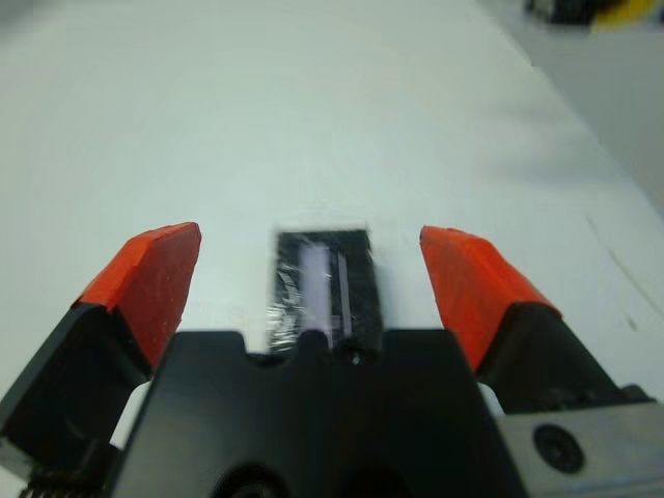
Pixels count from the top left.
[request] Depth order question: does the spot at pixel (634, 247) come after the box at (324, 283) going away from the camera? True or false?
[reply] true
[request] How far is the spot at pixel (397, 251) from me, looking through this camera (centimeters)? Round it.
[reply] The spot at pixel (397, 251) sits about 21 centimeters away.
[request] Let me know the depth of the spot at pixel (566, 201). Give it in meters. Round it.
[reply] About 0.23 meters from the camera.
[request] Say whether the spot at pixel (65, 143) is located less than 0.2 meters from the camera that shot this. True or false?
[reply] false
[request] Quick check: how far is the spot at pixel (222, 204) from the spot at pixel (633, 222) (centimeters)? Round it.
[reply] 30 centimeters or so.
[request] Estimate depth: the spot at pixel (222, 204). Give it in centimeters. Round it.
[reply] That's 24 centimeters.
